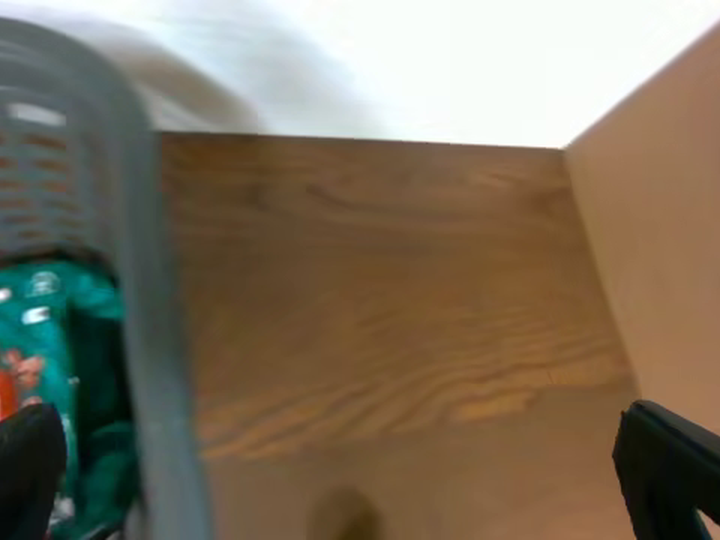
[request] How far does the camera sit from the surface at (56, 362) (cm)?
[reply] approximately 31 cm
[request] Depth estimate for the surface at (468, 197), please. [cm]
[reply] approximately 64 cm
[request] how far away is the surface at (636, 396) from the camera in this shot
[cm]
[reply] approximately 62 cm
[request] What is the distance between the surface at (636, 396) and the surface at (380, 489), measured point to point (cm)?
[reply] approximately 36 cm
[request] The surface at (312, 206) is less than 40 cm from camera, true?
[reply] no
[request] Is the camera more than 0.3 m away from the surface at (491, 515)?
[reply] yes
